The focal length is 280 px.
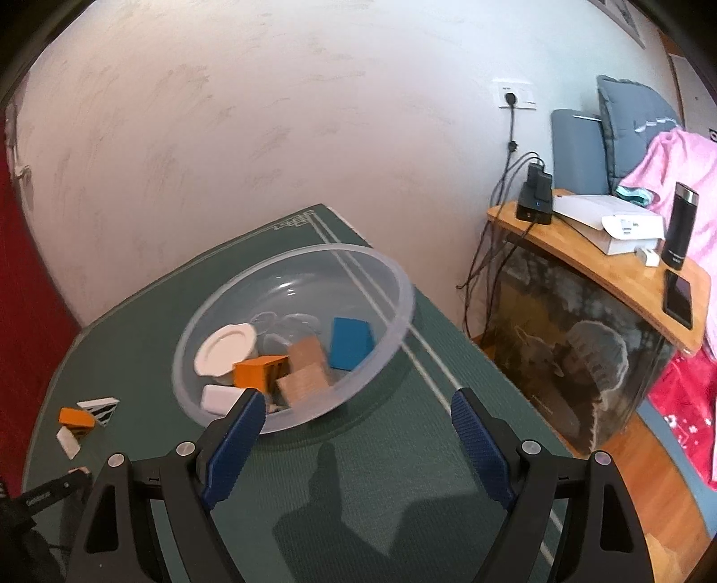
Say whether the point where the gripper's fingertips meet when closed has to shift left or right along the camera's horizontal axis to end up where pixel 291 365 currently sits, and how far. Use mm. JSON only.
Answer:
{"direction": "left", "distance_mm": 53}

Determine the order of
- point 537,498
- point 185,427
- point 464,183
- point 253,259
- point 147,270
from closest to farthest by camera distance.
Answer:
point 537,498 → point 185,427 → point 253,259 → point 147,270 → point 464,183

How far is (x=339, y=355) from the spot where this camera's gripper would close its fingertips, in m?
0.071

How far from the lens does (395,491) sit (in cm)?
13.0

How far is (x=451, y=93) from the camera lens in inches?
18.85

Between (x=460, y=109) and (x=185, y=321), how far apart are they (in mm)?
725

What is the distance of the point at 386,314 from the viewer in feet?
0.791

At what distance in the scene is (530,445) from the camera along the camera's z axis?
0.066 meters

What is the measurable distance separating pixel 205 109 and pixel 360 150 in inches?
13.75

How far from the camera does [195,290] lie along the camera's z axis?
1.269 ft

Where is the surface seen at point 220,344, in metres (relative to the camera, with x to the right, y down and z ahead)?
(-0.129, 0.027, 0.230)

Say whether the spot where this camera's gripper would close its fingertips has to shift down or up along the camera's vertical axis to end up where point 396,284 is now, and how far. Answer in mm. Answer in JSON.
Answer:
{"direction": "up", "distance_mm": 62}

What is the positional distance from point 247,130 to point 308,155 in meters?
0.142

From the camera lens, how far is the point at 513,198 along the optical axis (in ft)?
2.204

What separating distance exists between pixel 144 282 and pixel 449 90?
2.857 ft

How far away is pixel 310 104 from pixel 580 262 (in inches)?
23.96

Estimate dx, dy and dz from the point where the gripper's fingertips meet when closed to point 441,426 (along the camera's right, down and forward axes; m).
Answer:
(0.048, 0.031, 0.025)

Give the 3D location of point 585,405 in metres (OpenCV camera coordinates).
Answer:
(0.584, 0.235, 0.515)

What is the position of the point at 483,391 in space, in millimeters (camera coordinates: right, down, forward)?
(80, 50, 163)

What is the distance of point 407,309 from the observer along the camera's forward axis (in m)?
0.190

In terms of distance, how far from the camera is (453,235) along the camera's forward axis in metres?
0.693

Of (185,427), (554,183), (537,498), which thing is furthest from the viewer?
(554,183)

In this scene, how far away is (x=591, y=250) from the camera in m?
0.396

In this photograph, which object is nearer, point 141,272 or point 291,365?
point 291,365

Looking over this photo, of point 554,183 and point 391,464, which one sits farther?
point 554,183

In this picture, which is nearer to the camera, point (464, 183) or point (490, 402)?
point (490, 402)

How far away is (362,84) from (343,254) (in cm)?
44.5
